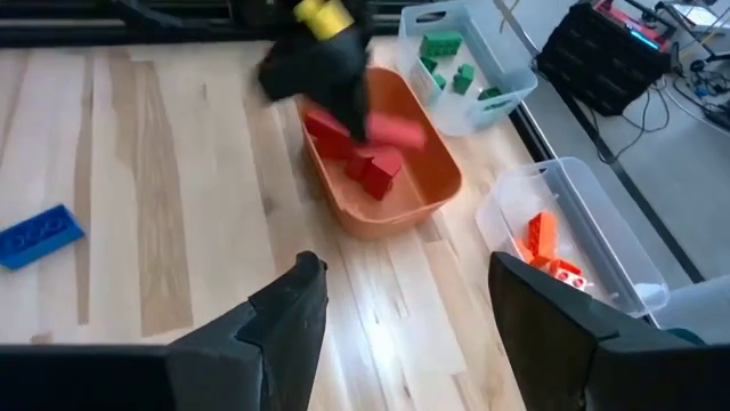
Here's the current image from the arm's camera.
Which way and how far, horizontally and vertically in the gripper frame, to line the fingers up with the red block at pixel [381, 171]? 0.003 meters right; 0.056 meters down
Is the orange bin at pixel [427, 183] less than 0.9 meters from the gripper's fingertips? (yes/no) Yes
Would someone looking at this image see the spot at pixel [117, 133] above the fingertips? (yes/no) Yes
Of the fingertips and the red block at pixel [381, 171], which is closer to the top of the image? The red block at pixel [381, 171]
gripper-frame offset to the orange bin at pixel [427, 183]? 0.063 meters right; 0.083 meters down; 0.362 meters forward
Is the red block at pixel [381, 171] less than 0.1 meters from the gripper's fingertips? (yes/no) No
